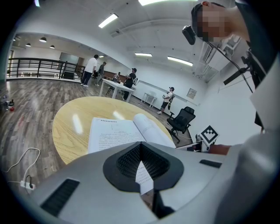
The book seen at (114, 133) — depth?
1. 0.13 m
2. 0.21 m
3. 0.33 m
2. 0.21 m
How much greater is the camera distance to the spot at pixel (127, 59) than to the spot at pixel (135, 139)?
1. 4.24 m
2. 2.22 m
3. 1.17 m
1. 4.24 m
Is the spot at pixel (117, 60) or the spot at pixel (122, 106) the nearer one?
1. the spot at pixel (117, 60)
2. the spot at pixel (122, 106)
2. the spot at pixel (122, 106)
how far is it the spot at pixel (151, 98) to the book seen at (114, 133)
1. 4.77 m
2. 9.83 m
1. 4.77 m
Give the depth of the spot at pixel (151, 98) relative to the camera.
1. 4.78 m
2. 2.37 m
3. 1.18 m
1. 4.78 m
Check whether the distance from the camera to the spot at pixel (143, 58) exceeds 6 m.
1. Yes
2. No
2. No
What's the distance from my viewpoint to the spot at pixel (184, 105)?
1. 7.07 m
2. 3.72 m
2. 3.72 m
